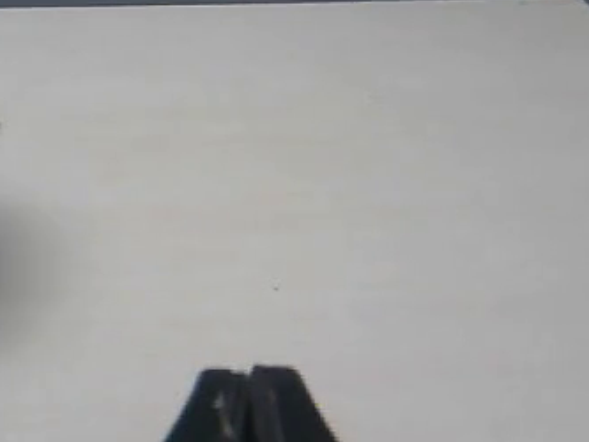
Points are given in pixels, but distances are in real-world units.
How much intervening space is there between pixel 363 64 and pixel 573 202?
18.7 cm

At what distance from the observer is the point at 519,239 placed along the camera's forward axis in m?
0.445

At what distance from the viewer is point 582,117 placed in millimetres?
550

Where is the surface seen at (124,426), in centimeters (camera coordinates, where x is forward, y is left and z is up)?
(33.5, 6.5, -7.9)

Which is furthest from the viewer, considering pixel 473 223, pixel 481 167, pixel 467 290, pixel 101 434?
pixel 481 167

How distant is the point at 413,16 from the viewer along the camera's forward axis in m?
0.665

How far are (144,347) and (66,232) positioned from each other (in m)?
0.092

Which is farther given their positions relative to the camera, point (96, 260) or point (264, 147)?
point (264, 147)

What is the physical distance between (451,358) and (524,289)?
0.063 m

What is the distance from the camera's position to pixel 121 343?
1.213ft

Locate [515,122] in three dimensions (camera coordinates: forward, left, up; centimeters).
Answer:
(54.0, -13.5, 6.0)

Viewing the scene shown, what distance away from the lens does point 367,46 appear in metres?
0.618

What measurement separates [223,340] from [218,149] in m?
0.155

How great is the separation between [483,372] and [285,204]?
14.2 cm

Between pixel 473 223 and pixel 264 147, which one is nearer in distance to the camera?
pixel 473 223

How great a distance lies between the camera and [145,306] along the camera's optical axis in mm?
390

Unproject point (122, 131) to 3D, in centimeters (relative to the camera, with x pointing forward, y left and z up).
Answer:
(50.9, 10.1, 5.3)

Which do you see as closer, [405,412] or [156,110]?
[405,412]

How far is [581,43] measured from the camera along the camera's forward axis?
2.098ft

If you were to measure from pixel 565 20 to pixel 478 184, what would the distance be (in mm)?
252

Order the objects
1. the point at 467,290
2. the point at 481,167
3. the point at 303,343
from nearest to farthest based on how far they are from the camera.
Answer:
the point at 303,343 → the point at 467,290 → the point at 481,167

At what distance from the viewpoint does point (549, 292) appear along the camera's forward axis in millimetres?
413

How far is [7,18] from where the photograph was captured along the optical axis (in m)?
0.628
